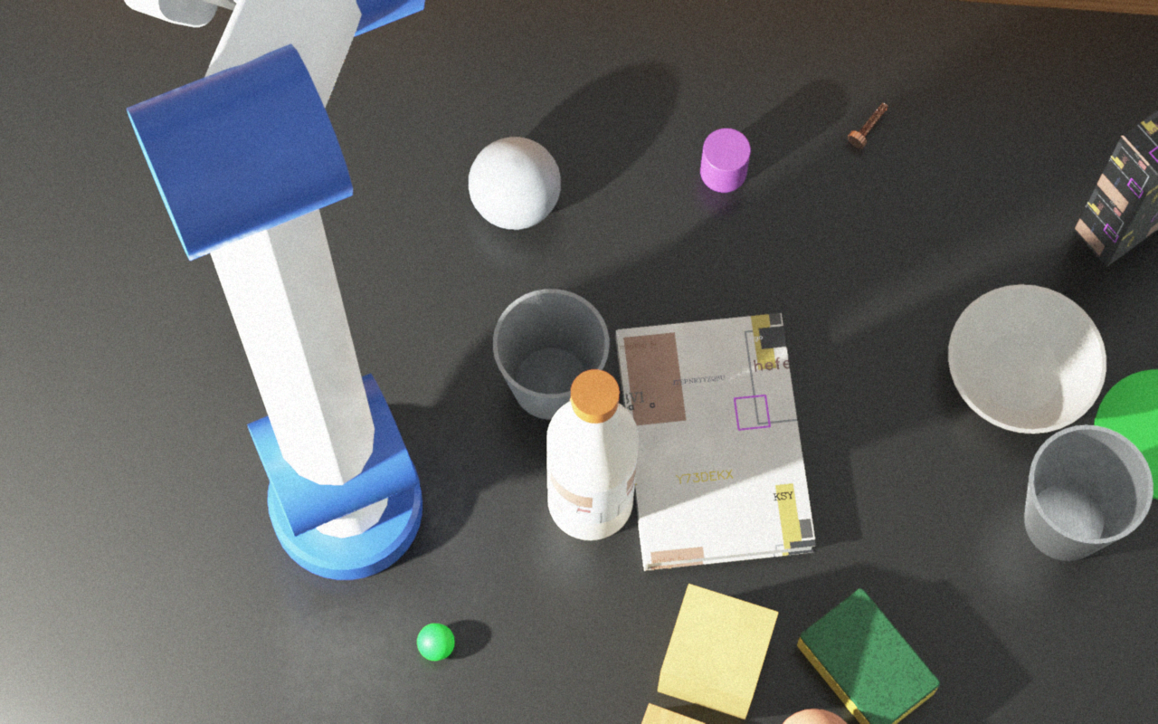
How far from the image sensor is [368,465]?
5.258ft

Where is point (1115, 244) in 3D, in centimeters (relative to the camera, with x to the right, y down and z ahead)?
(38.5, -8.4, 178.5)

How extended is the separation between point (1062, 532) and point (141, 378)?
2.155 ft

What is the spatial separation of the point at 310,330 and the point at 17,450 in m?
0.467

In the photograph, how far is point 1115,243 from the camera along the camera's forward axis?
178.3 cm

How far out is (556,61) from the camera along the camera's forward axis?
187.3cm

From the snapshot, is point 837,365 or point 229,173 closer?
point 229,173

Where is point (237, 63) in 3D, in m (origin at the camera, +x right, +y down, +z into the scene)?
(-0.169, -0.148, 1.231)

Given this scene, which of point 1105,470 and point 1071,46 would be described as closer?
point 1105,470

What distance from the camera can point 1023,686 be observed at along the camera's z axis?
1714 mm

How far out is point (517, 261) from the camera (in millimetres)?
1818

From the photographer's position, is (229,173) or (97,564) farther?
(97,564)

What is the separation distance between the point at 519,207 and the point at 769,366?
211 mm

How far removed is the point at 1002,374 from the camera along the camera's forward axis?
5.863 feet

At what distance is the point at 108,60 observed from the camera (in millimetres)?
1871

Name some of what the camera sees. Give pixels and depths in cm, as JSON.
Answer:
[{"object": "cube", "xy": [716, 651], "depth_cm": 165.7}, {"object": "bowl", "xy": [1027, 358], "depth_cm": 179.1}]

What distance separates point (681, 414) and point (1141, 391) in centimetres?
33.2

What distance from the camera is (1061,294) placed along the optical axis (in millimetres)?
1777
